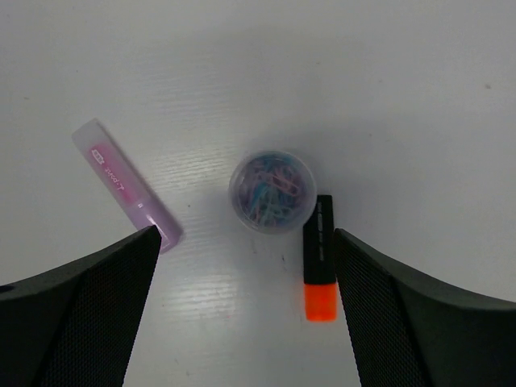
### To bring the orange-ended highlighter located at (x=318, y=230) and the gripper together by moving only the gripper, which way should it go in the camera view: left or right?
right

### If the orange-ended highlighter located at (x=318, y=230) and the pink highlighter located at (x=143, y=209) swapped places, which one would move leftward in the picture, the pink highlighter located at (x=143, y=209) or the orange-ended highlighter located at (x=318, y=230)?
the orange-ended highlighter

### Suppose the pink highlighter located at (x=143, y=209) moved straight down the image without any sideways drift. Would it end up in the left half of the frame?
yes

